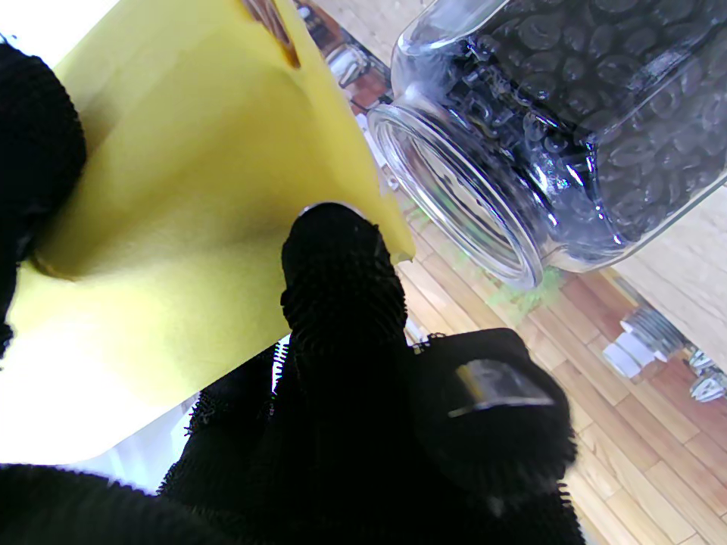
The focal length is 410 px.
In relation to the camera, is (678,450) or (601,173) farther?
(678,450)

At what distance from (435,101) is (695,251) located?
11.34 inches

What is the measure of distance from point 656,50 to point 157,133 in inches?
5.07

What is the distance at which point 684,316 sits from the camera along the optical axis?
0.417m

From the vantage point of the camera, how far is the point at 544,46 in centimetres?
12.5

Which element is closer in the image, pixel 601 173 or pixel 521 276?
pixel 601 173

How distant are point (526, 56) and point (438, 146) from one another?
0.033m

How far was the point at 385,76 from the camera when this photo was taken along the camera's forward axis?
73.5 centimetres

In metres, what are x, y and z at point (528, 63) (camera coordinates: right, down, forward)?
(0.046, -0.059, 0.126)

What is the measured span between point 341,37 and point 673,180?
0.768m

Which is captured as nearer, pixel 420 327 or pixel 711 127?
pixel 711 127

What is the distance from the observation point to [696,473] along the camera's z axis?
1.676 feet

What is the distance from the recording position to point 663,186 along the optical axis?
136 mm

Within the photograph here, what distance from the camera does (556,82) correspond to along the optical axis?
125 millimetres

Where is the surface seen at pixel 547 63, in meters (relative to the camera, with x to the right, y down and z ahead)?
(0.051, -0.058, 0.125)

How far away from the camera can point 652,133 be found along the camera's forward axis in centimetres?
12.6

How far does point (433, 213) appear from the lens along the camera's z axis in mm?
216

